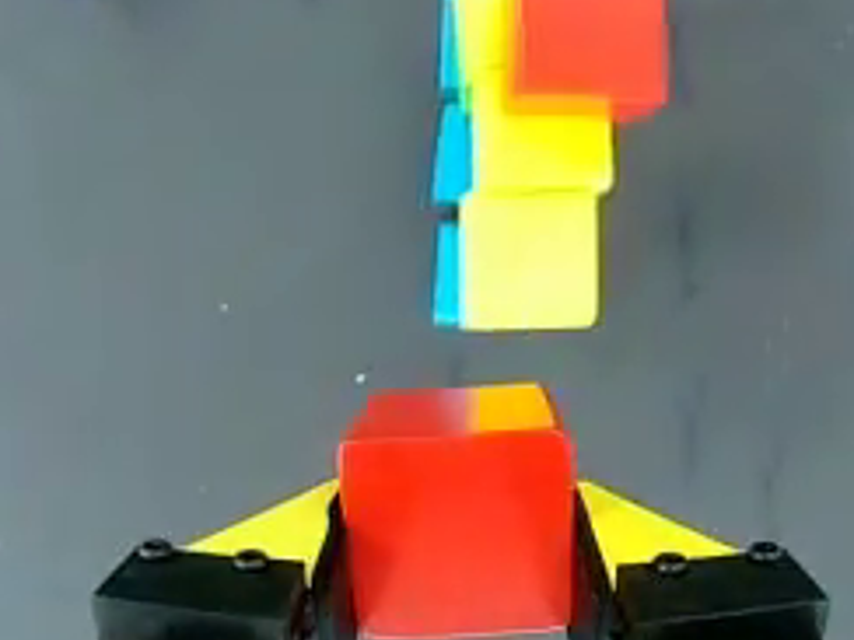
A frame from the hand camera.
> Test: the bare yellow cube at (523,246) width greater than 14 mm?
yes
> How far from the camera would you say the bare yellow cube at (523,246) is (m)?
0.164
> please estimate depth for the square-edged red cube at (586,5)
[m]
0.138
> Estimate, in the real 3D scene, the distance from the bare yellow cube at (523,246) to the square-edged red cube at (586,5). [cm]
5.5
